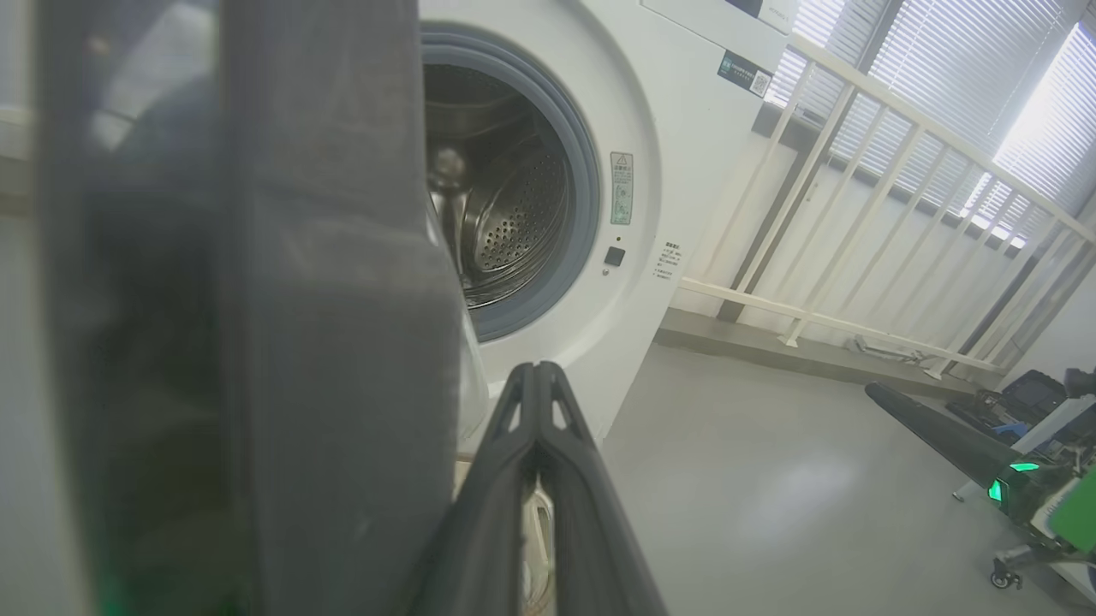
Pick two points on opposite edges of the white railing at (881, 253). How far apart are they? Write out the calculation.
Actual size ≈ 75.0 cm
Opposite edges: (840, 330), (948, 131)
Apparent size = √((948 − 840)² + (330 − 131)²) = 226 px
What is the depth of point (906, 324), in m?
1.67
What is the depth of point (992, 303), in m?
1.67
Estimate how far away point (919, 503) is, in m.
1.04
